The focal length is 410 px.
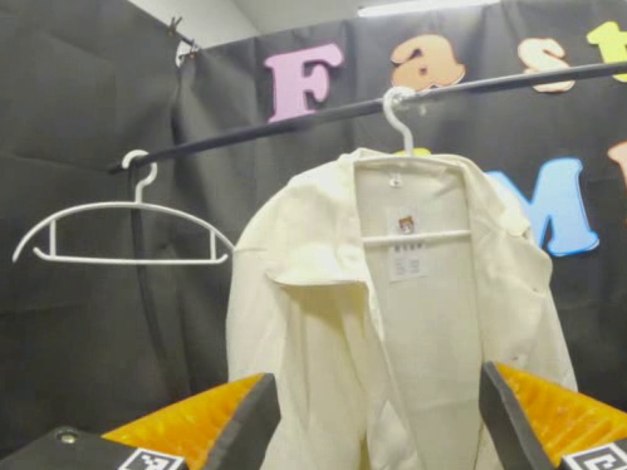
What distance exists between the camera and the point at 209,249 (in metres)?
1.223

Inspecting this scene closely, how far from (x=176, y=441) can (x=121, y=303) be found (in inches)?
41.36

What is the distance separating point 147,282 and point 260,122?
853 mm

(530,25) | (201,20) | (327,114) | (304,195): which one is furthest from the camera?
(201,20)

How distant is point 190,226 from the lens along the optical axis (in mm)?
1250

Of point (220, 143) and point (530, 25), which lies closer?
point (220, 143)

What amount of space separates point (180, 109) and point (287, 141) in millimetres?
466

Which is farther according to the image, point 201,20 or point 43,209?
point 201,20

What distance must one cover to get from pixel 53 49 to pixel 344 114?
3.161 ft

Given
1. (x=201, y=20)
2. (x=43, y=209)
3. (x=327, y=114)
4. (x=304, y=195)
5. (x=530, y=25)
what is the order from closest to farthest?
1. (x=304, y=195)
2. (x=327, y=114)
3. (x=43, y=209)
4. (x=530, y=25)
5. (x=201, y=20)

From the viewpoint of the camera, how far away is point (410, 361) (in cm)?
47.0

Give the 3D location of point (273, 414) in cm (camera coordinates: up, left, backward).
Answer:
(-9.0, 2.0, -16.1)

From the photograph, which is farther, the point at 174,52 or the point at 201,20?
the point at 201,20

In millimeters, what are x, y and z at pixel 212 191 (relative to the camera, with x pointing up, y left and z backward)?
(151, 330, -1280)

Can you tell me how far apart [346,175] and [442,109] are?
890 mm

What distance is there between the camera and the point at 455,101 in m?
1.112

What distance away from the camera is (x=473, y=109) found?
3.576 feet

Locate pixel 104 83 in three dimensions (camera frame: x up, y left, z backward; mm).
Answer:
(498, 679, -1062)

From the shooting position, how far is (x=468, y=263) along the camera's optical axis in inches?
19.00

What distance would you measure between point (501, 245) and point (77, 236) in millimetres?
968

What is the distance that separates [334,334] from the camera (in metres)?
0.411

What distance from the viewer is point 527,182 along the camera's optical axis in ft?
3.326

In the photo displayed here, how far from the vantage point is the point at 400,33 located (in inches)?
47.24
